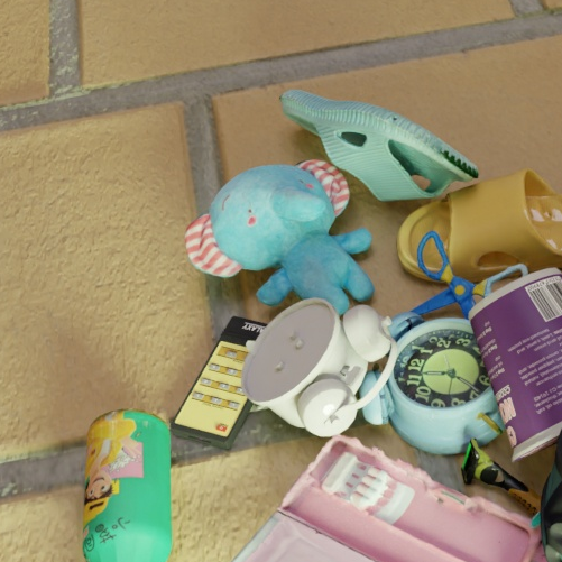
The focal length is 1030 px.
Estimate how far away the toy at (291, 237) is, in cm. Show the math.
Edge pixels: (184, 237), (372, 237)
Real span across the line of sight ~ 17.8 cm
Span in the image = 372 - 184 = 188 px
Depth = focal length * real span / span in the image = 1030 * 17.8 / 188 = 97.5 cm
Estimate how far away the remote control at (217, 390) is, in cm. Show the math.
Edge pixels: (263, 323), (197, 440)
Real span across the line of sight ~ 12.2 cm
Span in the image = sqrt((263 - 197)**2 + (440 - 323)**2) = 134 px
Depth = focal length * real span / span in the image = 1030 * 12.2 / 134 = 93.8 cm
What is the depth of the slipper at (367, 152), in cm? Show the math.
Edge pixels: (290, 89), (445, 193)
Real span across the line of sight ~ 18.8 cm
Span in the image = sqrt((445 - 290)**2 + (193 - 89)**2) = 187 px
Depth = focal length * real span / span in the image = 1030 * 18.8 / 187 = 103.6 cm
